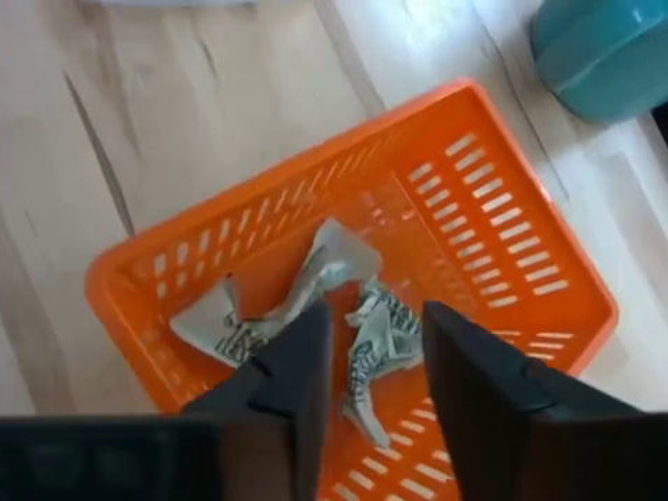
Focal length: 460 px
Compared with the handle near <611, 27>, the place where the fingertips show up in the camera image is lower.
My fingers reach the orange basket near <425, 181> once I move 2.5 cm right, 1.2 cm up and 10.7 cm forward.
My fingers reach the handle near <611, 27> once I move 11.5 cm right, 7.9 cm up and 14.0 cm forward.
